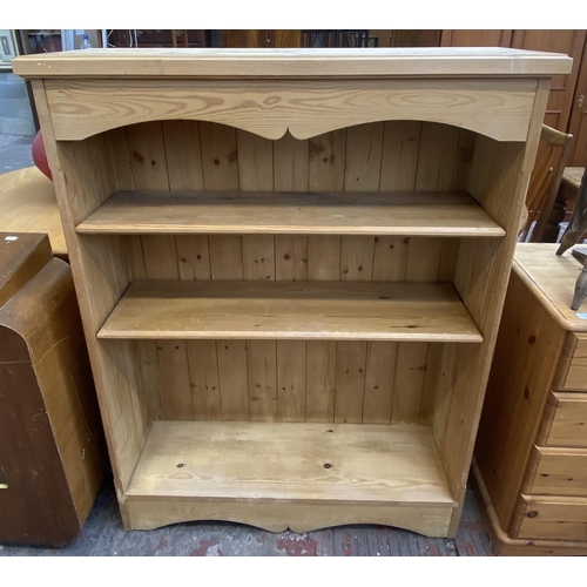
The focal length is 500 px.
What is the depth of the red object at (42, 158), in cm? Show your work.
Edges: (39, 129), (51, 181)
Physical size: about 19.5 cm
Size in the image = sqrt((51 - 39)^2 + (181 - 129)^2) = 53 px
Depth = focal length * physical size / size in the image = 500 * 19.5 / 53 = 184.0 cm
